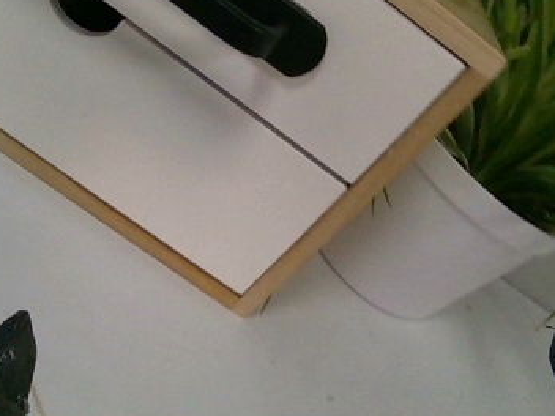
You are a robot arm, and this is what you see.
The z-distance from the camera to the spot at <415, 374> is 18 inches.
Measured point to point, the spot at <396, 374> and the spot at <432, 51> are 10 inches apart.
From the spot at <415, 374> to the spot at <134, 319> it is 9 inches.
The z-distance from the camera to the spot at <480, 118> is 17 inches.
